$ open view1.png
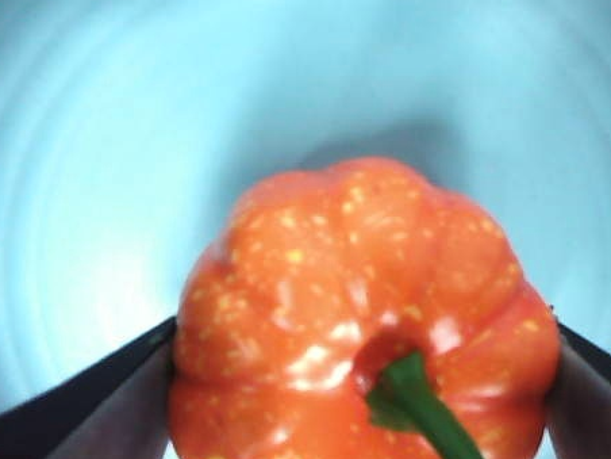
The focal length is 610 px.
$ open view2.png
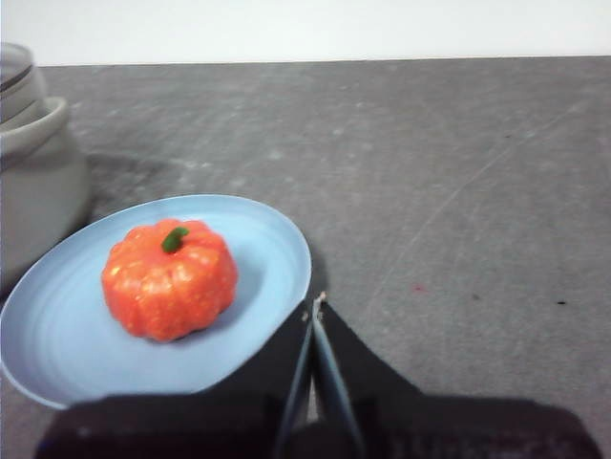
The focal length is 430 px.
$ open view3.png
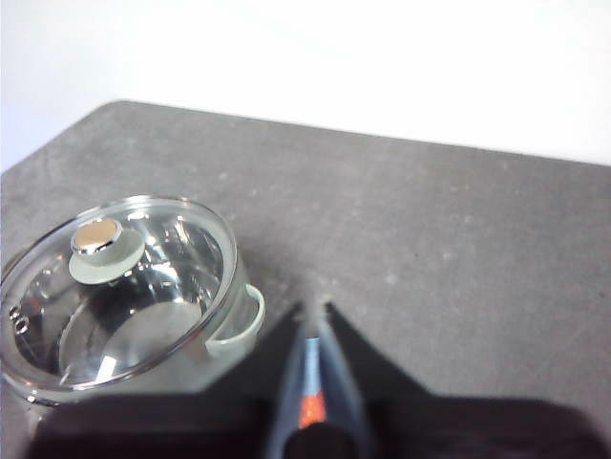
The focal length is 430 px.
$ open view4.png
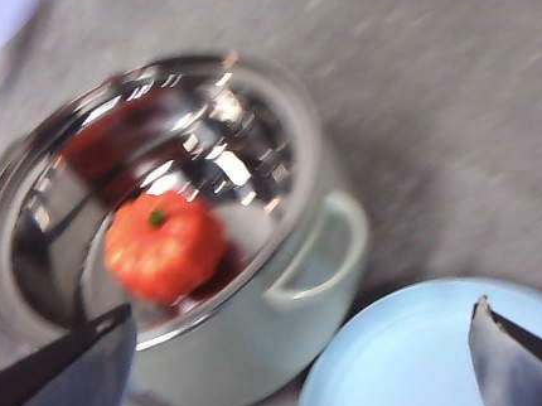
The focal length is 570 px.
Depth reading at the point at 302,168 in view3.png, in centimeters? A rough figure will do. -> 77
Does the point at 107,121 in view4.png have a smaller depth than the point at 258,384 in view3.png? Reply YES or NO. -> NO
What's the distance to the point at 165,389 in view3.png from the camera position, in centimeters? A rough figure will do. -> 37
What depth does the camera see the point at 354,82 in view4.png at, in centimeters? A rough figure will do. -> 54
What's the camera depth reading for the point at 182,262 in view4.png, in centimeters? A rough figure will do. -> 37
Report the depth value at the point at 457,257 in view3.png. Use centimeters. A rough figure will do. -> 59
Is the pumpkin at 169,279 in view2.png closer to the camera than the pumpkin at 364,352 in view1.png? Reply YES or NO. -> NO
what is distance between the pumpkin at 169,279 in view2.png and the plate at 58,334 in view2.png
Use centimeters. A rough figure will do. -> 10
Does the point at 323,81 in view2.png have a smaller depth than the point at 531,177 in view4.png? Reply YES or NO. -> NO
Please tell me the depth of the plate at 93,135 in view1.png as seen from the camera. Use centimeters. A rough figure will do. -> 16
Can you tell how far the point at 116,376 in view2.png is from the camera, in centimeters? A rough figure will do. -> 26
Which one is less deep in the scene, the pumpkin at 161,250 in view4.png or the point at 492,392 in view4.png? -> point at 492,392 in view4.png
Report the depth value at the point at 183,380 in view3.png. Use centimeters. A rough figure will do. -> 38
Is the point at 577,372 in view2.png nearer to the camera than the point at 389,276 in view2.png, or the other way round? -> point at 577,372 in view2.png
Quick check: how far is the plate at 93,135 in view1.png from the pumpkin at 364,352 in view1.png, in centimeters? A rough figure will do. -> 9
